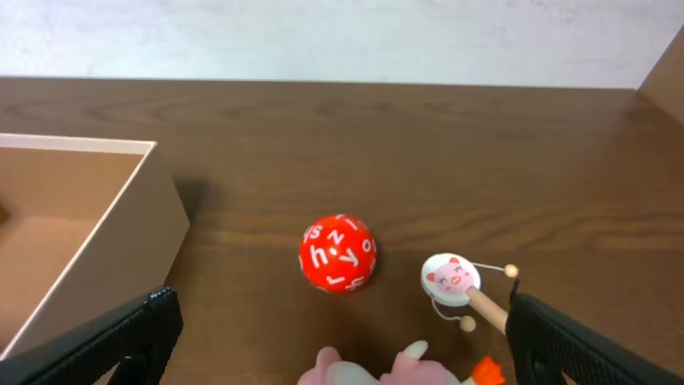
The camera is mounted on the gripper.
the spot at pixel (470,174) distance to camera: 16.5 inches
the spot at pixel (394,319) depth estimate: 11.1 inches
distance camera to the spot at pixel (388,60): 22.2 inches
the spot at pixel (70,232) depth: 13.1 inches
